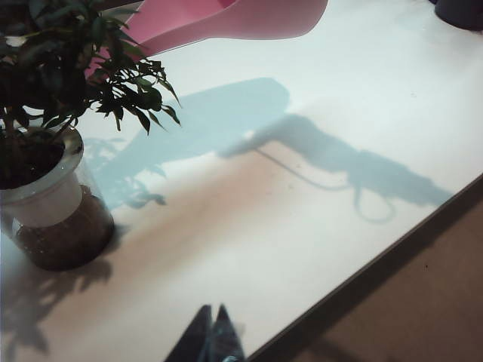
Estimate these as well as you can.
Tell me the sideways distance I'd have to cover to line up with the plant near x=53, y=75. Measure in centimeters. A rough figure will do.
Left by 11 cm.

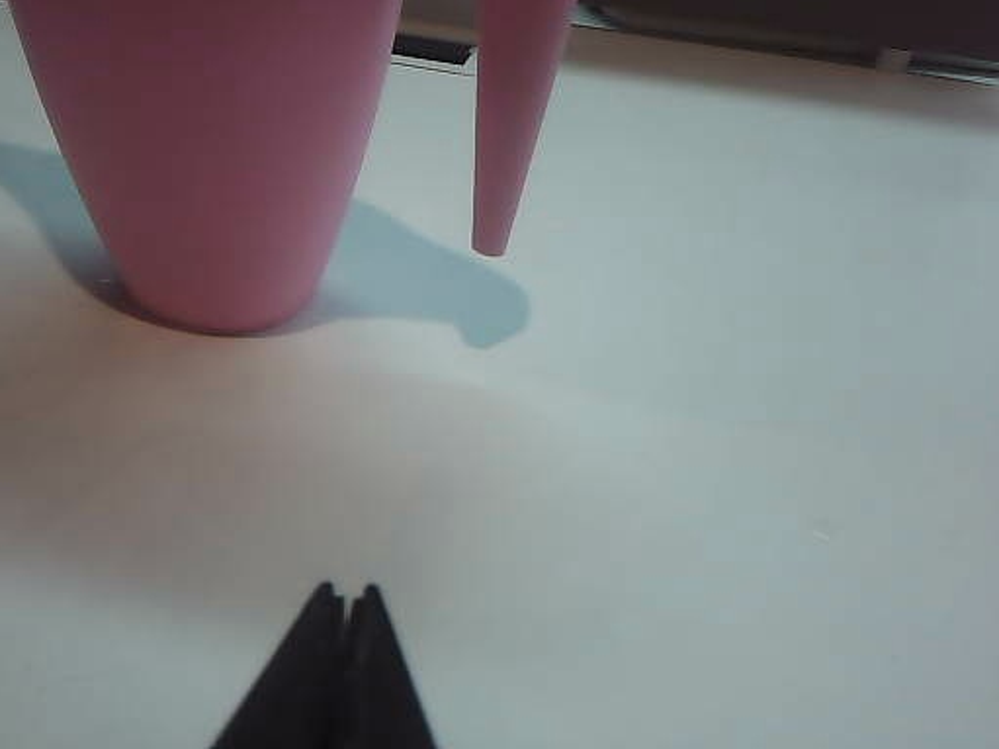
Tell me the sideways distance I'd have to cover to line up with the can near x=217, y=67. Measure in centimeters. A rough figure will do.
Left by 6 cm.

